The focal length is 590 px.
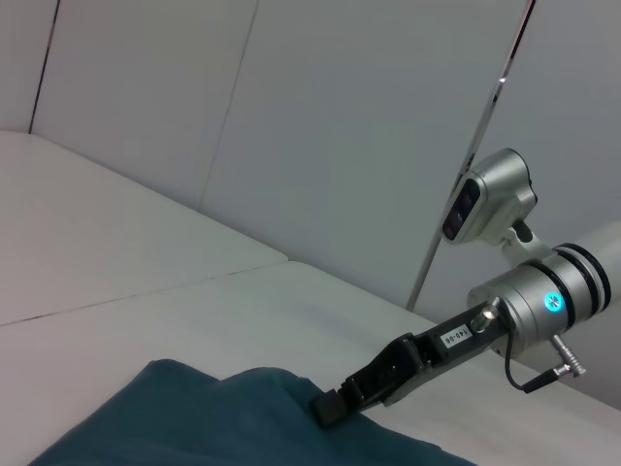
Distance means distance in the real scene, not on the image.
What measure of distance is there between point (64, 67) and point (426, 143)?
0.670 metres

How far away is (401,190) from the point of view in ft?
2.701

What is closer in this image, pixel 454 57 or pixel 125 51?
pixel 454 57

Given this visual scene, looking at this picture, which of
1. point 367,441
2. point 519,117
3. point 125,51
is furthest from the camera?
point 125,51

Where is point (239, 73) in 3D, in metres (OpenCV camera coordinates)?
(-0.100, -0.253, 0.915)

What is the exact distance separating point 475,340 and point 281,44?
59.6 centimetres

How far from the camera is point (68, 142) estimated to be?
107.8cm

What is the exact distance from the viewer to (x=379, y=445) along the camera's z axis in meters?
0.435

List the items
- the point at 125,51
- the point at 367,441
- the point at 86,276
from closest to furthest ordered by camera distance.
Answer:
the point at 367,441 < the point at 86,276 < the point at 125,51

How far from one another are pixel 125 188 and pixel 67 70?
11.00 inches

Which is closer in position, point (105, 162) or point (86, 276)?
point (86, 276)

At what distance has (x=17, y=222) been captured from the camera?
2.161ft

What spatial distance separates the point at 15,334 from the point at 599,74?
0.677m

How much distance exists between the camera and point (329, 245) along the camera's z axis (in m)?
0.879

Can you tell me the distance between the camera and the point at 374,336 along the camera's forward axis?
2.245ft

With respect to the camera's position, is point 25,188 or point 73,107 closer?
point 25,188

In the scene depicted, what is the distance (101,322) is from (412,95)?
1.678 ft

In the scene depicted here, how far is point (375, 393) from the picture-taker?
17.03 inches

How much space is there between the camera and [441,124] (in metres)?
0.790

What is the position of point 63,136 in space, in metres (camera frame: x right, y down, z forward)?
(-0.436, -0.182, 1.082)

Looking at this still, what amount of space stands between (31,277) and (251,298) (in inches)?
9.11

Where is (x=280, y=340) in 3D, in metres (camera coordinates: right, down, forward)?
(-0.023, 0.103, 0.589)

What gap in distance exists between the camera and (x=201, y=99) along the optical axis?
3.116ft
